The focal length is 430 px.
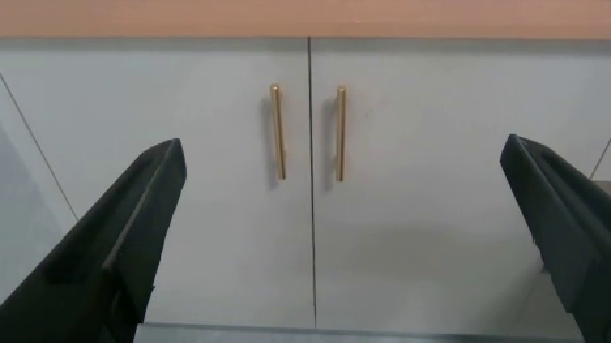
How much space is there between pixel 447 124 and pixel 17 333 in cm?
56.3

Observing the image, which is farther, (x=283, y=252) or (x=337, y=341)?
(x=337, y=341)

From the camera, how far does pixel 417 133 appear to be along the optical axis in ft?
1.917

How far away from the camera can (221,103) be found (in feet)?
1.849

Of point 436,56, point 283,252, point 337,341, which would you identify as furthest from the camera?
point 337,341

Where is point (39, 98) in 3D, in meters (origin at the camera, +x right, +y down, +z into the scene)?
(-0.352, -0.097, 0.572)

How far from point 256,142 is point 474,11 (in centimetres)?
32.4

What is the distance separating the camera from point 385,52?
0.506 meters

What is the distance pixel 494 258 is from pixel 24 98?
77.9cm

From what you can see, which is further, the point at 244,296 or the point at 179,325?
the point at 179,325

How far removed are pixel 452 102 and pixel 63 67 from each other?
49.3 centimetres

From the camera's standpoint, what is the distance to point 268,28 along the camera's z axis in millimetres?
477

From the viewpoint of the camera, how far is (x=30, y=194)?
671mm

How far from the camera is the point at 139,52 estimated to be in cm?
51.8

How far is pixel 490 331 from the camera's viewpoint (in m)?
0.930

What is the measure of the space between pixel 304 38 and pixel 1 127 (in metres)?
0.449

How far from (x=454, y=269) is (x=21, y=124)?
740mm

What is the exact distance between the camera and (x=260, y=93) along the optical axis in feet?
1.805

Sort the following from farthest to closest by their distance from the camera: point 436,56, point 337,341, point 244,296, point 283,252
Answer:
point 337,341, point 244,296, point 283,252, point 436,56

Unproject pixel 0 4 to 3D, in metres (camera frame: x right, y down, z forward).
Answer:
(-0.390, -0.214, 0.551)

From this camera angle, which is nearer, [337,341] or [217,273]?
[217,273]

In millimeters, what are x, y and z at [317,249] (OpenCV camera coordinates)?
(22, 138, 766)

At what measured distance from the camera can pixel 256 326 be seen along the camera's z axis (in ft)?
3.267
